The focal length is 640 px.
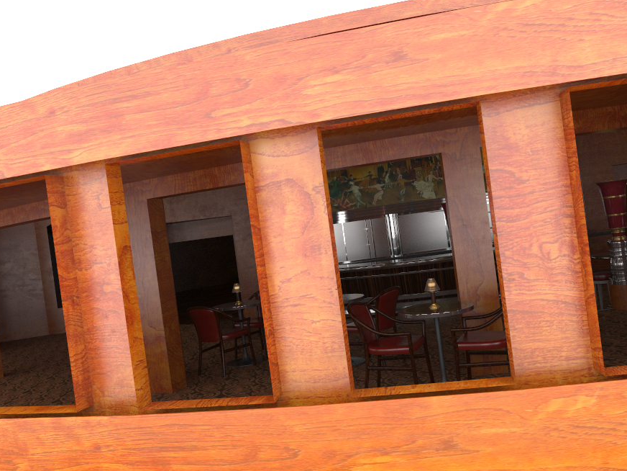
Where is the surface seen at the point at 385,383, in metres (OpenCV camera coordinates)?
(0.67, 1.38, 5.97)

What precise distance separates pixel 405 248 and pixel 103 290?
479 inches

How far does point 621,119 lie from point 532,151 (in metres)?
2.93

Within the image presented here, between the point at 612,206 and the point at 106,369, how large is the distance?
6.64 m

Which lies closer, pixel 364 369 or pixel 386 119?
pixel 386 119

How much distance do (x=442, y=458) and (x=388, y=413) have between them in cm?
35

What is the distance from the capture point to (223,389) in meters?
6.51

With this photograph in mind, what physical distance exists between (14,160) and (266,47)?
5.59 ft

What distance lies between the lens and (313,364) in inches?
141

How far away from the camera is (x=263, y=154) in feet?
11.8

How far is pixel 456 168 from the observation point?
5.82 metres

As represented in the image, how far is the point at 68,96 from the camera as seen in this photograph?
3632 millimetres

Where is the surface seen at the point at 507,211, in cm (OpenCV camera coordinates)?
(102, -13, 338)

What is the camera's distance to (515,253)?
3.38 m

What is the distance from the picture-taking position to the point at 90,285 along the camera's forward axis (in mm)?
3909

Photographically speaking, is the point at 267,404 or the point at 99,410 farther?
the point at 99,410

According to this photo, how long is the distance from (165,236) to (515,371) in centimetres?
442

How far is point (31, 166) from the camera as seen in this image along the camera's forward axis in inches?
147

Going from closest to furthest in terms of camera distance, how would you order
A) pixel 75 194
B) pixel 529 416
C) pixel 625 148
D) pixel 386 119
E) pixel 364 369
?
pixel 529 416 < pixel 386 119 < pixel 75 194 < pixel 364 369 < pixel 625 148

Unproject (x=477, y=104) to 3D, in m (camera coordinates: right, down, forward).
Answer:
(0.84, -0.68, 3.31)

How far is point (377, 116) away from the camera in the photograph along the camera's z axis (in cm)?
346

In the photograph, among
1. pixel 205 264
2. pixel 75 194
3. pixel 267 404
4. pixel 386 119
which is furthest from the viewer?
pixel 205 264

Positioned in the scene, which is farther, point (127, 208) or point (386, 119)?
point (127, 208)
